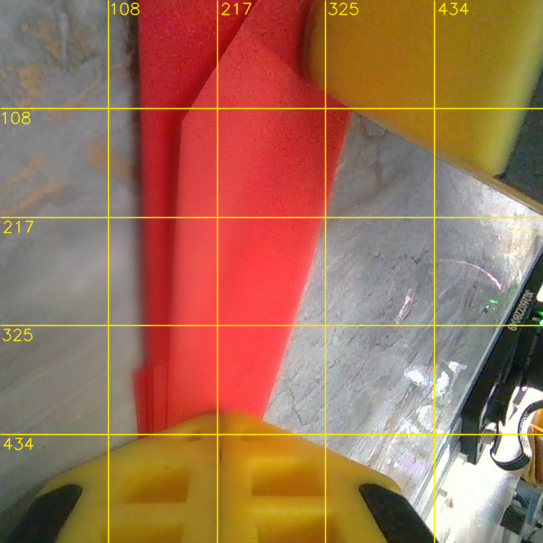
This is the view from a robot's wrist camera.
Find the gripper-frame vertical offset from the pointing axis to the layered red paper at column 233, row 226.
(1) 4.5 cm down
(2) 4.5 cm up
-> 2
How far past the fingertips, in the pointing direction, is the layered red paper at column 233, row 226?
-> 0.7 cm.
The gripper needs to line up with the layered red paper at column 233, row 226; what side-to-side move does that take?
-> 0.3 cm right.
